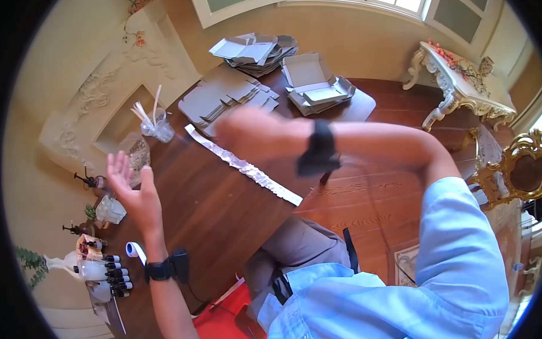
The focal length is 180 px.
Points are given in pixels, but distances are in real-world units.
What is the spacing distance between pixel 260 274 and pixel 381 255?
37.59 inches

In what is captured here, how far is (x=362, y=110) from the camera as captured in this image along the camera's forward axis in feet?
1.571

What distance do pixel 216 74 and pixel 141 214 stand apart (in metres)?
0.545

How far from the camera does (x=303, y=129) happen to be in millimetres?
247

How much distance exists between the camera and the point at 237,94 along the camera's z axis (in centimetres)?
52.1

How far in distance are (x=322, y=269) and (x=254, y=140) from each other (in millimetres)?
373

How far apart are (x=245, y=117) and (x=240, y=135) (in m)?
0.028

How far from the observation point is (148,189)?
0.810ft

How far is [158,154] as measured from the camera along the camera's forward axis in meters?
0.533

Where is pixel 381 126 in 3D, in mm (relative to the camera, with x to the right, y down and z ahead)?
(151, -59, 213)

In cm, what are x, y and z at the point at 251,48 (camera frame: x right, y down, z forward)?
(-7.9, -45.4, 57.4)

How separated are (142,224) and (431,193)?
42.8cm

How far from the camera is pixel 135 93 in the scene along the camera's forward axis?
0.923 meters

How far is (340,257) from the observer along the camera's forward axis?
43.7 cm

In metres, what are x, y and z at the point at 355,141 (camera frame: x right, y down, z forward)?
(0.110, -0.037, 0.219)

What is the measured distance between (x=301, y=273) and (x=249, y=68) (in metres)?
0.649

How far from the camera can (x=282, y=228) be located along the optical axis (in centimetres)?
49.0

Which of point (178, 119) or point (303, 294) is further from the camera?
point (178, 119)

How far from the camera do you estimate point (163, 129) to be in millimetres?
498
